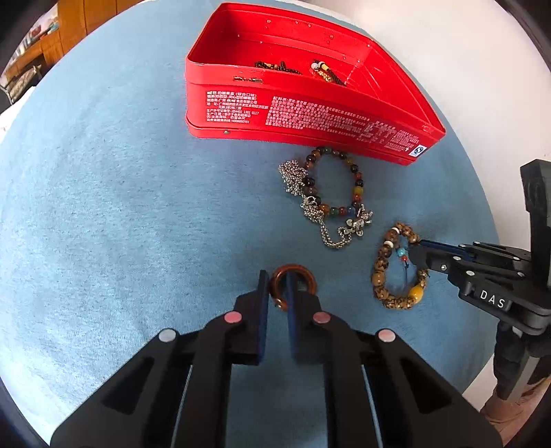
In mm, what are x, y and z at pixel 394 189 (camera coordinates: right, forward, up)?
(113, 179, 35)

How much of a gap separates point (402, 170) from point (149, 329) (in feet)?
0.852

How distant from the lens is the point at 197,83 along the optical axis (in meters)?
0.103

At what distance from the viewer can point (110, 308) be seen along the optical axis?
9.2 centimetres

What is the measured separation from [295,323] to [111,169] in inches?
6.23

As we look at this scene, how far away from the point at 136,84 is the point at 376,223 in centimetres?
27.2

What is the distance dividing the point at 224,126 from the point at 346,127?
0.310 feet

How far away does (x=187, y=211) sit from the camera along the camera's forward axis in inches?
4.89

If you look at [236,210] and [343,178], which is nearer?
[236,210]

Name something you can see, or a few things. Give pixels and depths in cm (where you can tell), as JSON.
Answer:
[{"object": "blue cloth", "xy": [103, 207], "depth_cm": 10.9}, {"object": "coloured bracelet", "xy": [344, 183]}, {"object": "red tin", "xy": [310, 114], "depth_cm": 13.7}, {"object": "silver chain", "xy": [320, 221]}, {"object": "ring", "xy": [293, 279]}]

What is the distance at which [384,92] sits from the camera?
242 millimetres

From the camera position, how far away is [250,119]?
0.138m

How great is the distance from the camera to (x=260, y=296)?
0.097 m

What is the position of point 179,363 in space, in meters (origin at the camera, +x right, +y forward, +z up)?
(-0.035, 0.059, -0.049)

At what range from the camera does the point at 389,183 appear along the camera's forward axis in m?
0.180

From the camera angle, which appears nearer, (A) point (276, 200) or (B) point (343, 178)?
(A) point (276, 200)

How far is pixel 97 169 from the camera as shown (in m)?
0.115

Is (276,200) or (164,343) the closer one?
(164,343)
